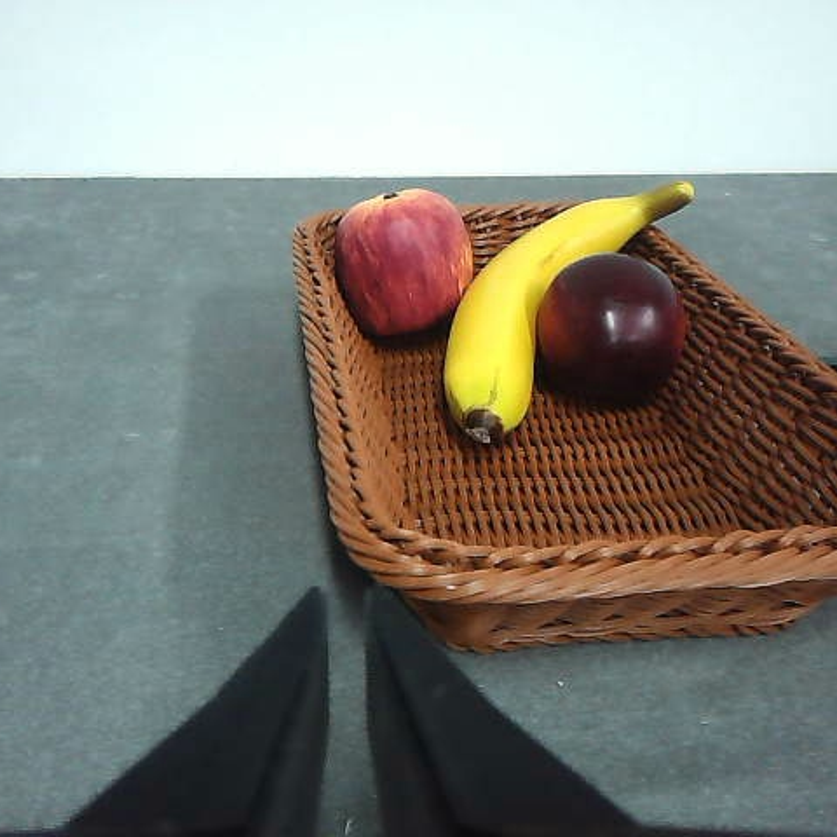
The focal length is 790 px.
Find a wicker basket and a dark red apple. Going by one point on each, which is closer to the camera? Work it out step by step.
Wicker basket: pixel (708, 510), depth ≈ 31.3 cm
Dark red apple: pixel (401, 243), depth ≈ 38.3 cm
Depths: 31.3 < 38.3
Closer to the camera: wicker basket
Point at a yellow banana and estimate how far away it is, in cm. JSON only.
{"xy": [492, 344], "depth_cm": 34.4}
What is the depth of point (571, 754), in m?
0.232
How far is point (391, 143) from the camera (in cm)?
70.6
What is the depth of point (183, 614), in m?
0.273
